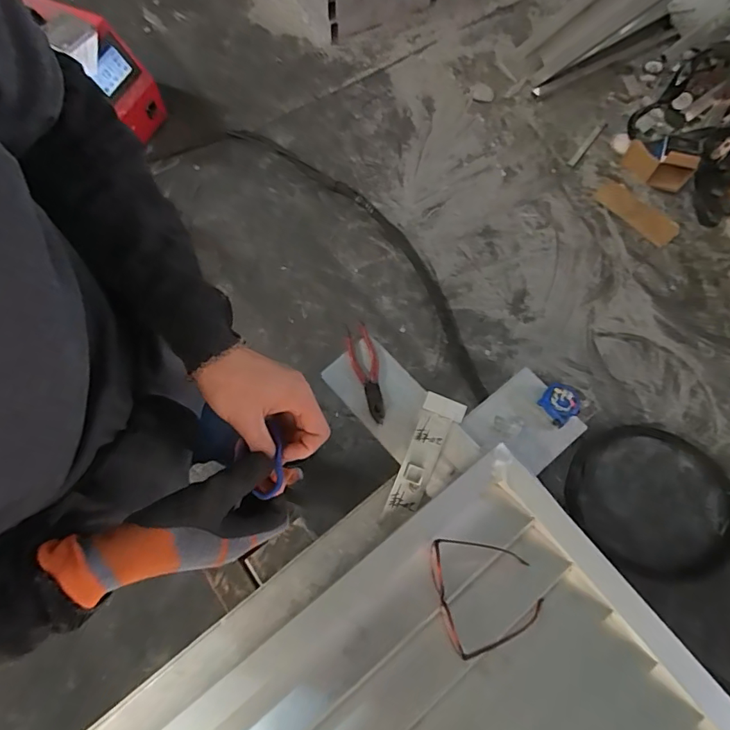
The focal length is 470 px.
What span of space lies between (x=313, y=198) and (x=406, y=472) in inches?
50.70

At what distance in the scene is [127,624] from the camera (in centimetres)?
118.3

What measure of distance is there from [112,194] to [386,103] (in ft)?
5.83

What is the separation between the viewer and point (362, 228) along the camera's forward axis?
1.67 m

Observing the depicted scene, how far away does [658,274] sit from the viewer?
1.61 metres

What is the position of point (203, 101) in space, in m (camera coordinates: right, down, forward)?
(-0.660, -1.077, 1.909)

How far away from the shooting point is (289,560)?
762 mm

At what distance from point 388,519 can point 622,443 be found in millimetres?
996

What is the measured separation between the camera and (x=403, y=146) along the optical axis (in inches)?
71.16

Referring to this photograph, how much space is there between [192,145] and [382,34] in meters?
0.96

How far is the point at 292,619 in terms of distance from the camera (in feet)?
2.23

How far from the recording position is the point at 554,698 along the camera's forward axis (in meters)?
0.64

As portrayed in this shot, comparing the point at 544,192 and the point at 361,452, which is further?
the point at 544,192

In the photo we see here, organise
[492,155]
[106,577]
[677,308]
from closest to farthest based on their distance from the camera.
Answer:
1. [106,577]
2. [677,308]
3. [492,155]

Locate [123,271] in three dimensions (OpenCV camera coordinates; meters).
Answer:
(-0.195, -0.076, 0.378)

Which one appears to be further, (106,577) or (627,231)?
(627,231)

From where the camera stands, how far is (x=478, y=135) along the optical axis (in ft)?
5.94

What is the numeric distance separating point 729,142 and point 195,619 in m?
2.20

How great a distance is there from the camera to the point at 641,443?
1.42 metres

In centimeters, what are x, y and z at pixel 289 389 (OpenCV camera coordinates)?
(-6.6, 2.2, 41.2)

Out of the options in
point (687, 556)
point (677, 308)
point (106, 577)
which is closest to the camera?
point (106, 577)

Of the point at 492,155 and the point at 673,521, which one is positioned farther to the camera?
the point at 492,155

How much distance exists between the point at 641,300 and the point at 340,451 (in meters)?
1.13
